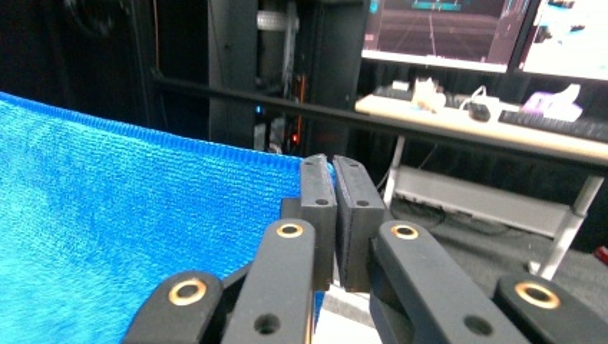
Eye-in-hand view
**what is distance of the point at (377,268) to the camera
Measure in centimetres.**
About 8 cm from the camera.

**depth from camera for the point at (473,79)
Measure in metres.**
Estimated at 1.41 m.

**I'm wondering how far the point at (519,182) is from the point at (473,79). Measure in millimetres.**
Approximately 664 mm.

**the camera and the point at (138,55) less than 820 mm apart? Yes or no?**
No.

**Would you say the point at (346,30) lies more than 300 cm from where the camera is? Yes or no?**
No.

